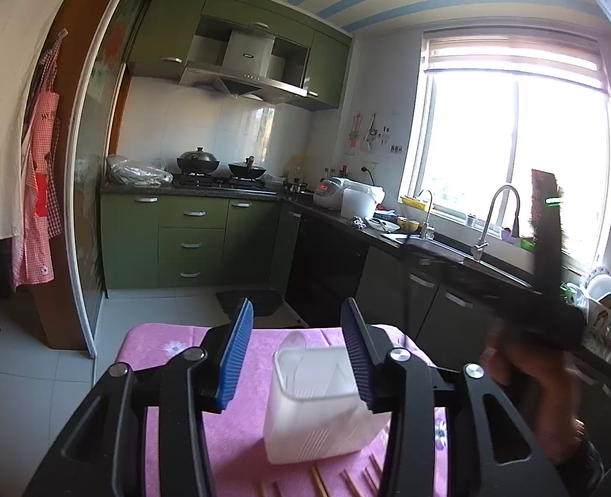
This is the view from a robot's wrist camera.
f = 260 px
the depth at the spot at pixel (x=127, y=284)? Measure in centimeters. 146.3
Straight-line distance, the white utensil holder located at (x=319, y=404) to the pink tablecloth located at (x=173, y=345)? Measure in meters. 0.316
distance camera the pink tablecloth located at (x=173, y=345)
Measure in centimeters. 38.2
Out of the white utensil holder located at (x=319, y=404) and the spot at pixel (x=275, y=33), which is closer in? white utensil holder located at (x=319, y=404)
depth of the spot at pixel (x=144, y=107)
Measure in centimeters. 149.8
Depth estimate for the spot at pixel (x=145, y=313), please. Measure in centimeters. 141.7
